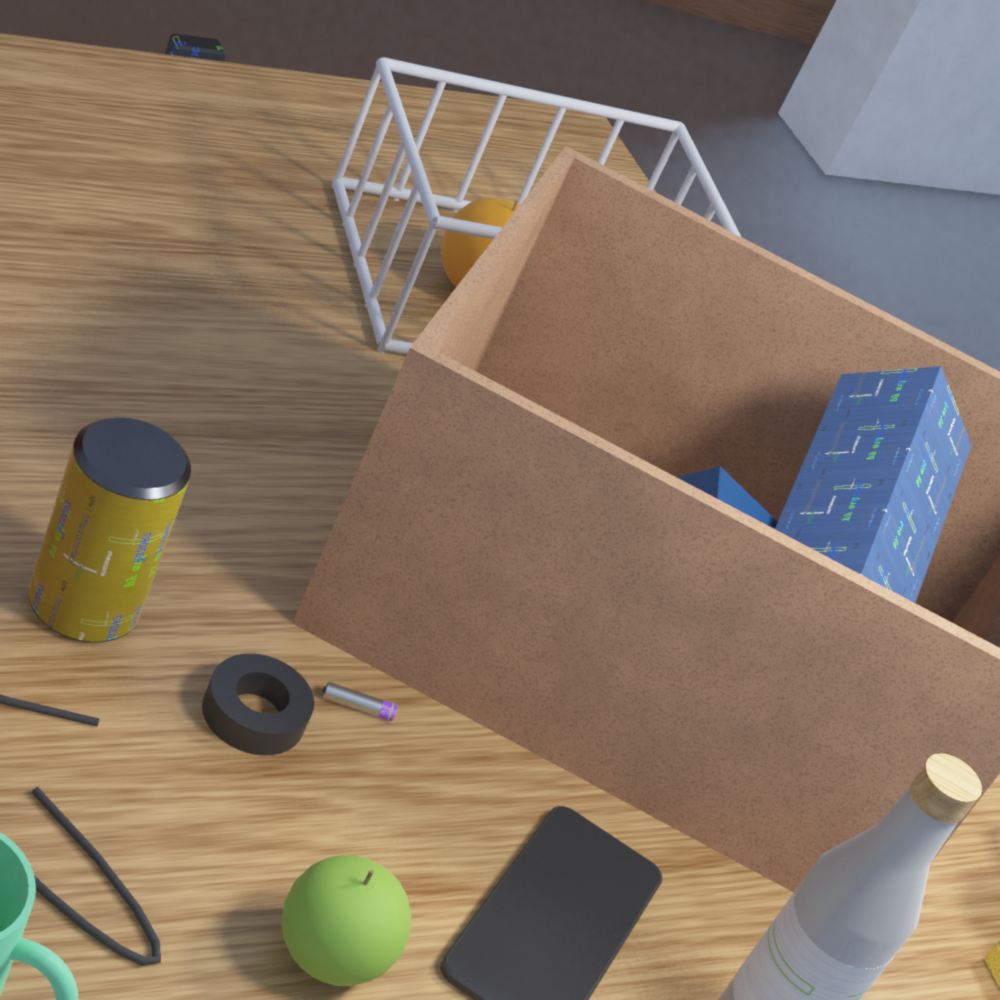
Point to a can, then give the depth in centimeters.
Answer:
(108,529), 112.8 centimeters

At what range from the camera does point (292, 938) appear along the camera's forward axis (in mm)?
1046

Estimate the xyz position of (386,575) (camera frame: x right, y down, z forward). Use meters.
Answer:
(-0.067, 0.045, 1.219)

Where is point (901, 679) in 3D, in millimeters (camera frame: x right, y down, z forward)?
(222, 99, 1142)

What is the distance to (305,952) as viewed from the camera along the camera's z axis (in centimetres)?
104.1

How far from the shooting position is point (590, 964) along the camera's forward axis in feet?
3.721

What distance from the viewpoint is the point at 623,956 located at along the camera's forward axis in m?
1.158

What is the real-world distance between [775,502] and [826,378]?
10.8cm

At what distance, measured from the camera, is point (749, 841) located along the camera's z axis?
123.6 cm

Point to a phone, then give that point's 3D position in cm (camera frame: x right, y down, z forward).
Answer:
(554, 915), at (3.0, 23.2, 115.1)

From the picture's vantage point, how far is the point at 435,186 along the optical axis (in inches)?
67.57

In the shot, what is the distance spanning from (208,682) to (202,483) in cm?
17.6

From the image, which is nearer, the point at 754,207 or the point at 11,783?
the point at 11,783

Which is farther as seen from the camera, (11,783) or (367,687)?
(367,687)

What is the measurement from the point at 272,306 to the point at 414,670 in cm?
37.0

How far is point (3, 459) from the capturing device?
1277 mm

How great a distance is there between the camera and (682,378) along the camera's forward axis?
56.10 inches

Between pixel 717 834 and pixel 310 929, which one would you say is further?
pixel 717 834

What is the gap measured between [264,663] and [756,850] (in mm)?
315
